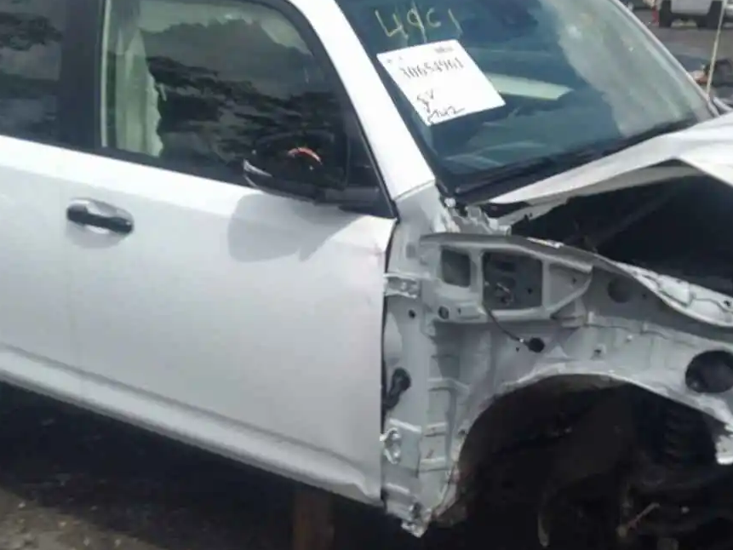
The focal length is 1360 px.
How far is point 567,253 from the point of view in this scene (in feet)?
10.4

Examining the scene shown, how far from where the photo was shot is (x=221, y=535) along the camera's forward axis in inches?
186

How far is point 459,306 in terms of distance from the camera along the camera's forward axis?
3.36 m

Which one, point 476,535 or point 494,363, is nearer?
point 494,363

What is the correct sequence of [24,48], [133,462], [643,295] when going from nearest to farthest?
[643,295] → [24,48] → [133,462]

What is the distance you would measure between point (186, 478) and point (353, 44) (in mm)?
2141

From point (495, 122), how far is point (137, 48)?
45.3 inches

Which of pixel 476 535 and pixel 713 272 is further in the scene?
pixel 476 535

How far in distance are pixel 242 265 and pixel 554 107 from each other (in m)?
1.08

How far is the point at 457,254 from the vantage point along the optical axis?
3.37m

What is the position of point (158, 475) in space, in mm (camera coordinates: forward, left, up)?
(5267, 805, -779)

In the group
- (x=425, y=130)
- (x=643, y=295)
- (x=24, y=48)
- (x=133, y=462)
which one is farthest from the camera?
(x=133, y=462)

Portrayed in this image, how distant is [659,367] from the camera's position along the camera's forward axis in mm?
3103

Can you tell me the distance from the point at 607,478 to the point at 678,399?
1.93ft

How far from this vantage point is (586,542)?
4.31 metres

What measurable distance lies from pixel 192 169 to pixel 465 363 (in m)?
1.06

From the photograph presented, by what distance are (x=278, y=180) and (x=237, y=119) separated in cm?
42

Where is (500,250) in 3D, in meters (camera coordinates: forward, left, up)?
(3.27, -0.32, 0.06)

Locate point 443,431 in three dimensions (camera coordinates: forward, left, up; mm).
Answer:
(3513, -200, -407)

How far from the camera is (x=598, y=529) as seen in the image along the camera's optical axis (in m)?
3.87

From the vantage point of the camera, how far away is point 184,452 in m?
5.47

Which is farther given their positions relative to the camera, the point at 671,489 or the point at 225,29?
the point at 225,29

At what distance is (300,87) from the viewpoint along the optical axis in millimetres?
3850
